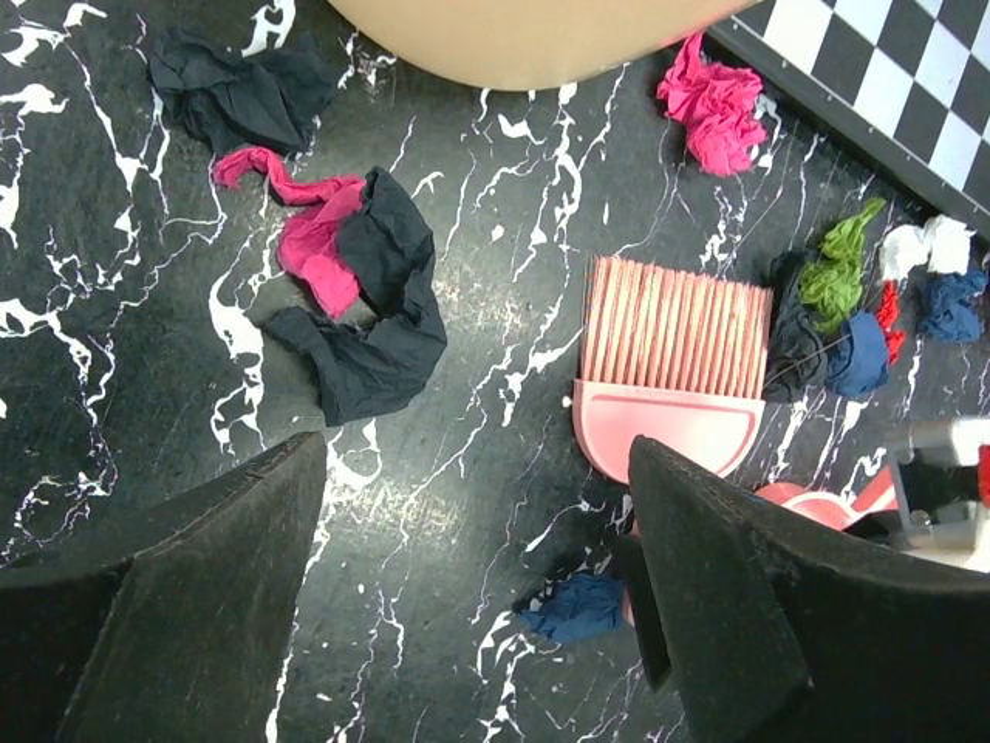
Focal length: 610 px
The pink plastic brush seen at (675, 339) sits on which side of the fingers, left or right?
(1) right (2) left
1
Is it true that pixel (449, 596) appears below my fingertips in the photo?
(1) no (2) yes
2
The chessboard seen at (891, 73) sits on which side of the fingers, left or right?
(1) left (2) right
2
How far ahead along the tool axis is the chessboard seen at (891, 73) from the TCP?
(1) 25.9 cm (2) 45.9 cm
1
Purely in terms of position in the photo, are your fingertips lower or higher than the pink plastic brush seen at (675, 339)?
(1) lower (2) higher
1
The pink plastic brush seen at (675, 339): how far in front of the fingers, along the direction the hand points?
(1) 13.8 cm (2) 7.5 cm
1
